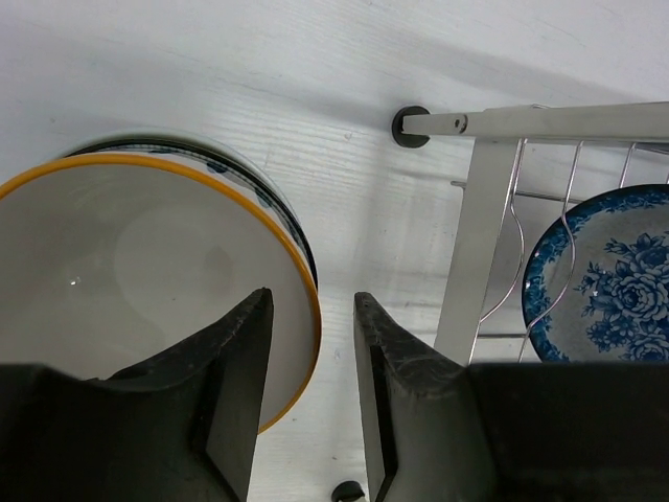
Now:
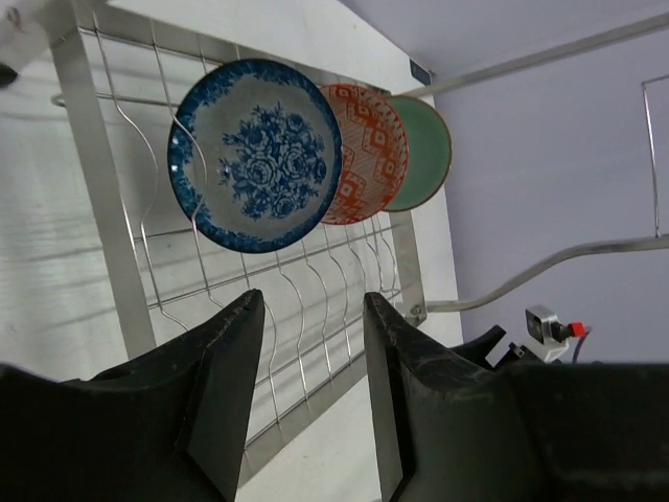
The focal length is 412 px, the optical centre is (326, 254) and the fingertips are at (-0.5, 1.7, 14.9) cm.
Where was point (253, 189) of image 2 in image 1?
[615, 312]
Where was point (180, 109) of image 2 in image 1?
[575, 209]
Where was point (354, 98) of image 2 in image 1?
out of view
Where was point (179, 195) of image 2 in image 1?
[526, 293]
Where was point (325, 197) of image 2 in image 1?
out of view
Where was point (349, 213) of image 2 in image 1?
out of view
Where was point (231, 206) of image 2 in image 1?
[577, 320]
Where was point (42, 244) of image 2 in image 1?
[384, 290]
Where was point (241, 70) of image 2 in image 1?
out of view
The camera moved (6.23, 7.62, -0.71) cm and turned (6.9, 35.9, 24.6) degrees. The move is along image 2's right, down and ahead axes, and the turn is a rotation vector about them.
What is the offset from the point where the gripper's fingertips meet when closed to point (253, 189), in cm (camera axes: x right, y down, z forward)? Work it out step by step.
In image 1: (615, 312)
Lens distortion: small
Without the rotation = (615, 312) rotated by (-6.9, -35.9, -24.6) degrees = (335, 293)
Shift in y = 293 - 189 = 104 px
Pixels from centre = 293 - 254 = 39 px
Depth = (focal length · move down - pixels from centre · move ahead) / shift = (412 · 7.62 - 39 · (-0.71)) / 104 = (3139.44 - (-27.69)) / 104 = 3167.13 / 104 = 30.5 cm
Right of the camera = (x - centre x) · depth / focal length = (253 - 326) · 30.5 / 412 = -5.4 cm
Down from the camera = (y - centre y) · depth / focal length = (189 - 254) · 30.5 / 412 = -4.8 cm
Offset = (right, down, depth) - fingertips = (-5.4, -4.8, 30.5) - (-0.5, 1.7, 14.9) = (-4.9, -6.5, 15.6) cm
Between the fingers? no
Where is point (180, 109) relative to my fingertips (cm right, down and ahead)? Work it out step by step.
In image 1: (575, 209)
Lens distortion: small
Without the rotation = (575, 209) rotated by (-6.9, -35.9, -24.6) degrees = (273, 227)
Shift in y = 227 - 109 = 118 px
Pixels from centre = 227 - 254 = -27 px
Depth = (focal length · move down - pixels from centre · move ahead) / shift = (412 · 7.62 - (-27) · (-0.71)) / 118 = (3139.44 - 19.17) / 118 = 3120.27 / 118 = 26.4 cm
Right of the camera ≈ -9.5 cm
Down from the camera ≈ -9.4 cm
Offset = (right, down, depth) - fingertips = (-9.5, -9.4, 26.4) - (-0.5, 1.7, 14.9) = (-9.0, -11.1, 11.5) cm
Between the fingers? no
